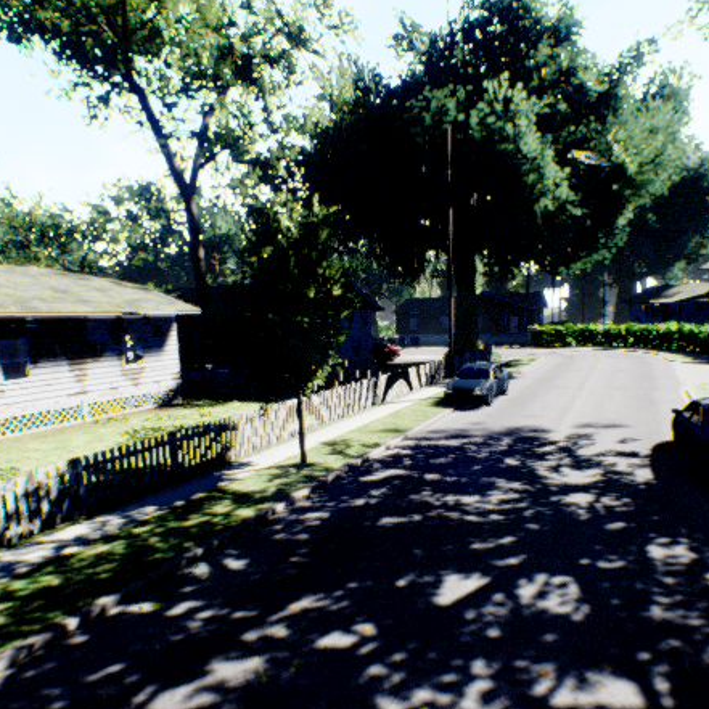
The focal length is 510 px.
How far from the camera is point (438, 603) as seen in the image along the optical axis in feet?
22.2

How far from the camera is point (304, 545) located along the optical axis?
29.1 feet

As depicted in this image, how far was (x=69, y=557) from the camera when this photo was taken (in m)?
8.71

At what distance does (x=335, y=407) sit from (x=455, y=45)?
29.9 m

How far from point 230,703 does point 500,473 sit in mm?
8640

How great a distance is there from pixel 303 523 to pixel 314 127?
28500mm

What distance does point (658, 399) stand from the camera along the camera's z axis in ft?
69.8

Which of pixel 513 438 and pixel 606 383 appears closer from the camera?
pixel 513 438

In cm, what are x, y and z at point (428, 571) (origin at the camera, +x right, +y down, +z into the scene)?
(115, 335, 768)

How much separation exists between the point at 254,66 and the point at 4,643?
32953mm

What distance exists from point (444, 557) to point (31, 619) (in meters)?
5.88

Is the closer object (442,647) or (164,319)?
(442,647)

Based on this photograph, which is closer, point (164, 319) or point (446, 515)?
point (446, 515)

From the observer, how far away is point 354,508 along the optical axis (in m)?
10.5

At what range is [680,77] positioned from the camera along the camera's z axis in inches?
2969

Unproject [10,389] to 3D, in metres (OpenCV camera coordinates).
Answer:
(-12.46, 1.36, 19.35)

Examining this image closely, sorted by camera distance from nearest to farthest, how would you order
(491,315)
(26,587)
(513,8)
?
(26,587), (513,8), (491,315)

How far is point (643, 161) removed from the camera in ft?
112

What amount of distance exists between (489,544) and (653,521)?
324cm

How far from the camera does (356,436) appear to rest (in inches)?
652

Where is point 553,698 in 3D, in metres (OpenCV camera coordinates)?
(2.03, 3.49, 4.92)

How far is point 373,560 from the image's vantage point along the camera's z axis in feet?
26.8

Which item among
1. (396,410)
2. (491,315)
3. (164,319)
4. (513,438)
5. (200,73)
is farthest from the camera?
(491,315)
